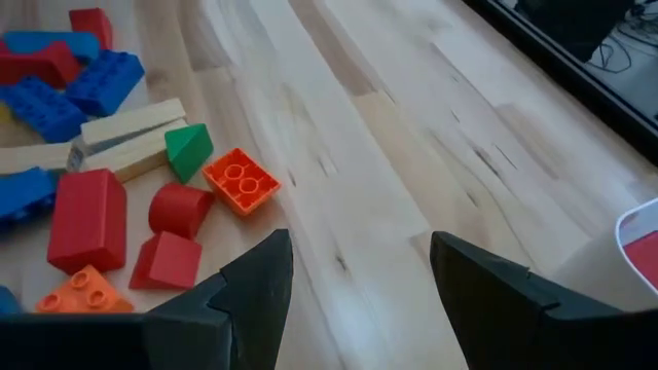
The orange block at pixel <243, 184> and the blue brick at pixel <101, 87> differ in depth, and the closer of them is the orange block.
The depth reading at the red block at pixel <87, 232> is 19.4 cm.
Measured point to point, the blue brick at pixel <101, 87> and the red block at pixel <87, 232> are 14.7 cm apart.
